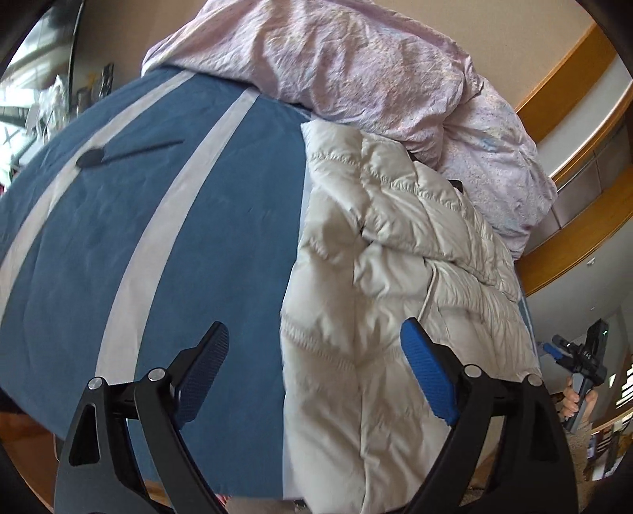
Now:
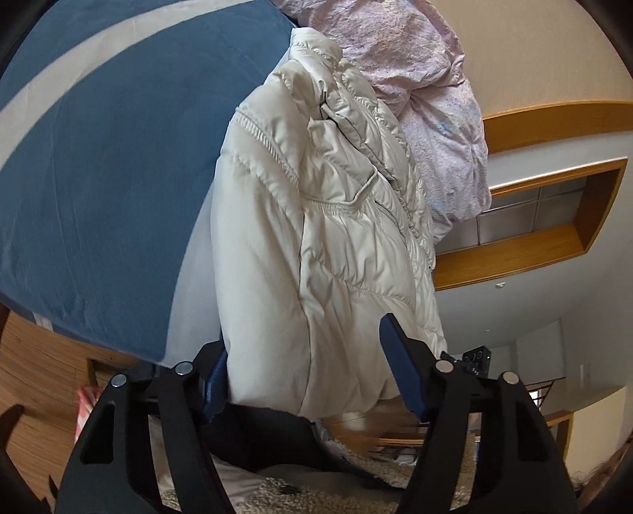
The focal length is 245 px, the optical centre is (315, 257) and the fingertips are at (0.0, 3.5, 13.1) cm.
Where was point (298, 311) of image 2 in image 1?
[357, 470]
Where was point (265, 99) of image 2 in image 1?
[304, 297]
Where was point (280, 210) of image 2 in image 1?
[339, 406]
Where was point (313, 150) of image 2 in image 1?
[365, 304]
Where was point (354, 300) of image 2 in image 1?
[422, 422]
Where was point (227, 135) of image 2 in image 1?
[283, 359]
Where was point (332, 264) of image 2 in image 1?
[394, 413]
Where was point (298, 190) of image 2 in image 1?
[354, 371]
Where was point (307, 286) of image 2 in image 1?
[365, 451]
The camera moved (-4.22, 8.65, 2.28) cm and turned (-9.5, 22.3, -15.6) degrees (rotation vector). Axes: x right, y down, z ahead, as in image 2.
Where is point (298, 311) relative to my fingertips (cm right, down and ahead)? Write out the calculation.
Same point in image 1: (357, 470)
Lens distortion: too large to triangulate
Estimated depth ≈ 10.6 cm
Right of the camera = (x − centre x) × depth ÷ focal length = (298 − 315) × 10.6 ÷ 245 = -0.7 cm
Down from the camera = (y − centre y) × depth ÷ focal length = (311 − 257) × 10.6 ÷ 245 = 2.3 cm
From the fingertips = (right, down, depth) − fingertips = (-0.7, 2.3, 10.6) − (0.0, 3.5, 13.1) = (-0.7, -1.2, -2.5) cm
Would closing now pinch that exact spot? maybe
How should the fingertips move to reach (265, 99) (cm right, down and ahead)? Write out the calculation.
Same point in image 1: (304, 297)
Lens distortion: too large to triangulate
Estimated depth ≈ 13.0 cm
Right of the camera ≈ -3.2 cm
Down from the camera ≈ -10.1 cm
From the fingertips = (right, down, depth) − fingertips = (-3.2, -10.1, 13.0) − (0.0, 3.5, 13.1) = (-3.2, -13.6, -0.1) cm
Would closing now pinch that exact spot? no
